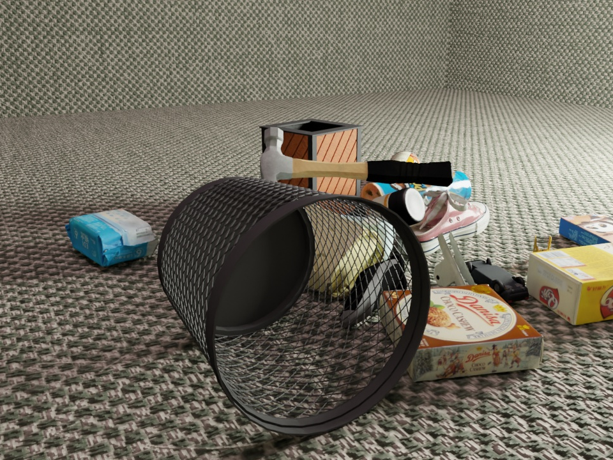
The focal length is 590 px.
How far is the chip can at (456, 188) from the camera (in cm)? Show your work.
Opposite edges: (360, 196), (471, 183)
True span across the line of sight ≈ 21.6 cm
Span in the image = √((471 - 360)² + (196 - 183)²) = 112 px
Distance = focal length · true span / span in the image = 590 · 21.6 / 112 = 113.8 cm
